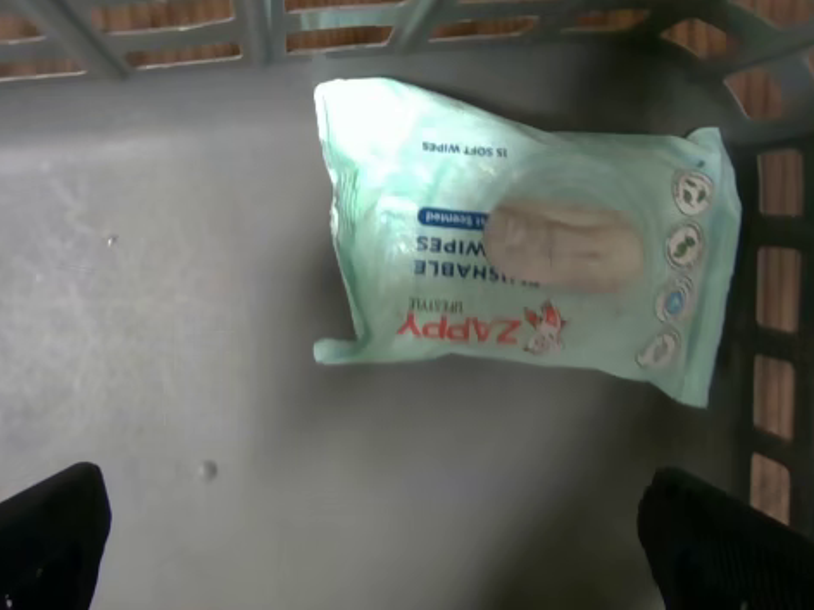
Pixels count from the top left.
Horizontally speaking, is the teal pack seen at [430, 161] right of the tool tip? yes
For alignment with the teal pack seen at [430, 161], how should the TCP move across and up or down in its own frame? 1.6 cm to the right, 4.1 cm up
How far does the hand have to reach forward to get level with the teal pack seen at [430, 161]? about 7.5 cm
